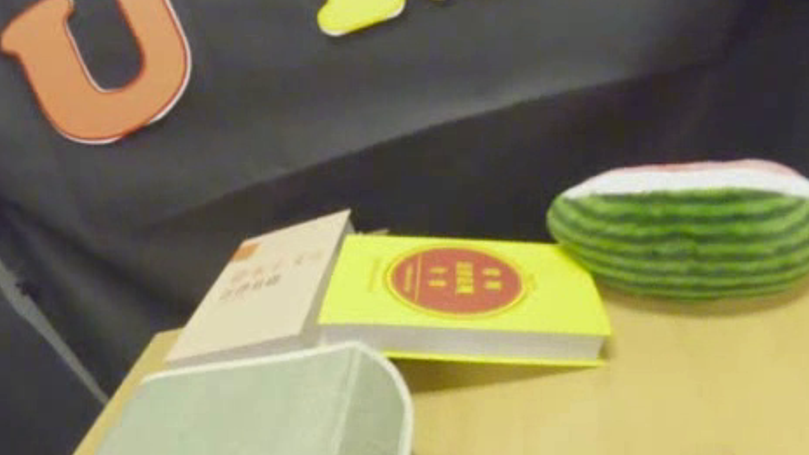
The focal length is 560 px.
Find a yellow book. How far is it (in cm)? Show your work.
Location: (468, 298)
Edges: (324, 292), (603, 308)
Size in the image = sqrt((603 - 324)^2 + (308 - 292)^2) = 279 px
Actual size ≈ 26.1 cm
Distance = focal length * actual size / size in the image = 560 * 26.1 / 279 = 52.4 cm
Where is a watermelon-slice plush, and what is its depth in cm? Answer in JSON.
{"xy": [693, 230], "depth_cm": 42.2}
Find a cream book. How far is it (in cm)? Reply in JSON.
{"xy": [267, 295], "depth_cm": 57.9}
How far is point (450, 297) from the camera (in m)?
0.510
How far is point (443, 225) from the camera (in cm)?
74.4
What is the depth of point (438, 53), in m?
0.617
